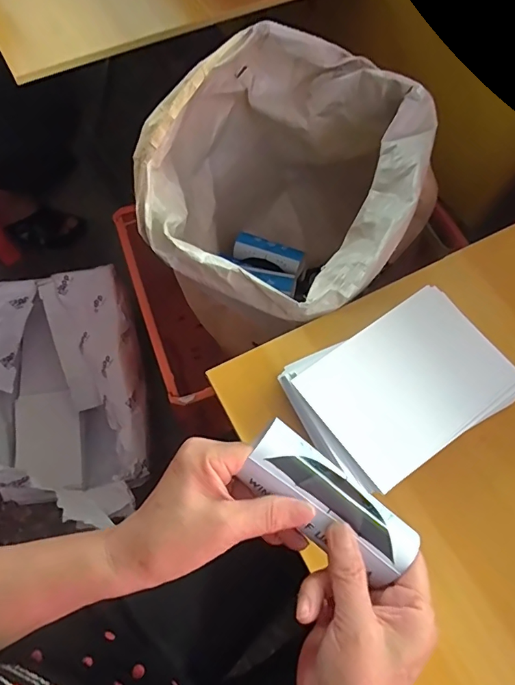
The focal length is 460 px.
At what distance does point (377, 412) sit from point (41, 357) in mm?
749

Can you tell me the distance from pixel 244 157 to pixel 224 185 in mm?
60

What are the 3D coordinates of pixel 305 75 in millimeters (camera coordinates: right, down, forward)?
(68, -374, 638)

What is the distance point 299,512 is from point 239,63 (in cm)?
60.7

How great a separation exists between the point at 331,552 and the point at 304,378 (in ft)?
0.52

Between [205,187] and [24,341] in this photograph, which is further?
[24,341]

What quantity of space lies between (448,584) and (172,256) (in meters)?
0.43

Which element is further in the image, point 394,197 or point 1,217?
point 1,217

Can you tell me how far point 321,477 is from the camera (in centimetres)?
28.7

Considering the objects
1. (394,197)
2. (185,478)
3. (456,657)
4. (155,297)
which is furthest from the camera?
(155,297)

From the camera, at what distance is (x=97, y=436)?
900mm

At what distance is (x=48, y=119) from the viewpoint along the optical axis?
32.82 inches

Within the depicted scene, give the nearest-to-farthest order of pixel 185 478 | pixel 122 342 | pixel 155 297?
1. pixel 185 478
2. pixel 122 342
3. pixel 155 297

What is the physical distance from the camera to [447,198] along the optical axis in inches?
41.59

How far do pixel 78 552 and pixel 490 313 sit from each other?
0.44 m

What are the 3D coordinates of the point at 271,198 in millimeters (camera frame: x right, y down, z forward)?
(27, -271, 860)

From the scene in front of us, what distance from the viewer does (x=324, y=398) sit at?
400 mm

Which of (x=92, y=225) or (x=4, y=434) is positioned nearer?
(x=4, y=434)

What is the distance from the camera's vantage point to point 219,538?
268 mm

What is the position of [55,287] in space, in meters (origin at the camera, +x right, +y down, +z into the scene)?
(-0.393, -0.108, 0.884)

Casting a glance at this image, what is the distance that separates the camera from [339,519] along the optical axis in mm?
282

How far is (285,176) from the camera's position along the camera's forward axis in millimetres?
839

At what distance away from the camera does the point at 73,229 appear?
120.8 centimetres
